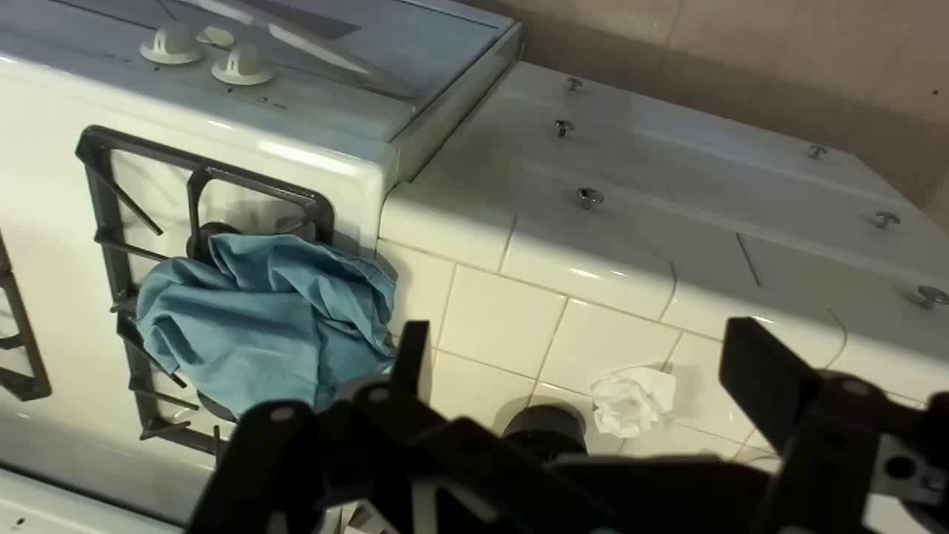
Q1. Would the crumpled white tissue at 631,403 make it through a 10 centimeters-wide passage? Reply YES or NO.
A1. YES.

Q2. Guess how far the rumpled blue cloth at 259,334 is from the lens. Report lengths in cm.
A2. 51.2 centimeters.

Q3. Not the pixel distance, the real one: how far is the small round black cup at 546,424 from the white stove at 44,192? Report lengths in cm.
A3. 58.3 centimeters.

Q4. Depth reading at the white stove at 44,192? Report lengths in cm.
A4. 56.9 centimeters.

